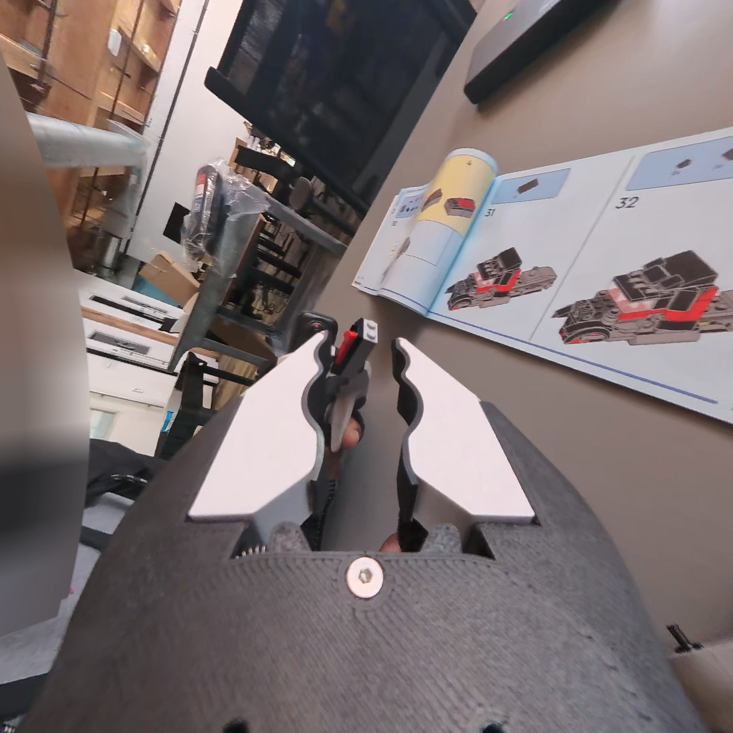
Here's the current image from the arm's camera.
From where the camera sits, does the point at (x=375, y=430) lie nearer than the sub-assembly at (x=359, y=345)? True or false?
false
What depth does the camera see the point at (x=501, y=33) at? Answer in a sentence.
Looking through the camera, the point at (x=501, y=33) is about 27.3 cm away.
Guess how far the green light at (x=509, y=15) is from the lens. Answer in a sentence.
The z-distance from the camera to the green light at (x=509, y=15) is 27.3 cm.
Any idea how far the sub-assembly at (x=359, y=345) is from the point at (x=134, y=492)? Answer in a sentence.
Measured point to point, the sub-assembly at (x=359, y=345) and the point at (x=134, y=492) are 36.8 cm apart.
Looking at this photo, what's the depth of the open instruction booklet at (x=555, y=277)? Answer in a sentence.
From the lens, the open instruction booklet at (x=555, y=277) is about 18.4 cm away.
